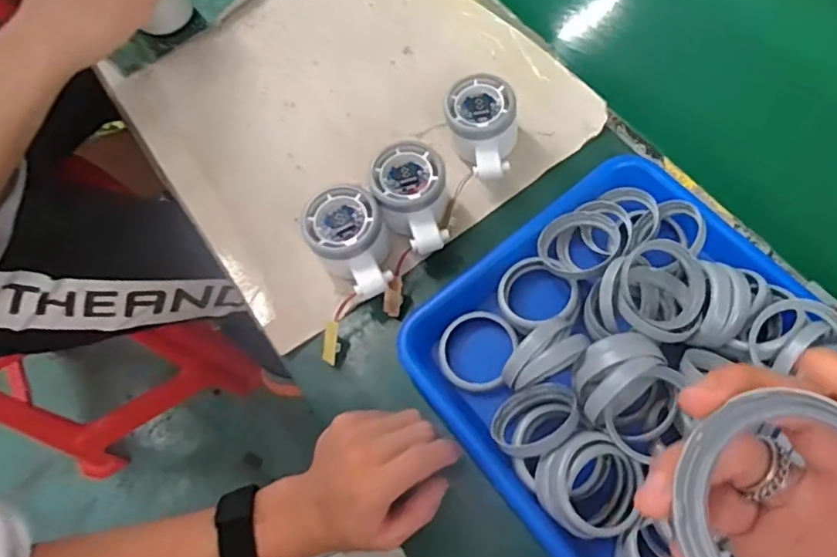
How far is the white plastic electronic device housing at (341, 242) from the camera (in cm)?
44.6
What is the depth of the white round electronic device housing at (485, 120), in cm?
47.9
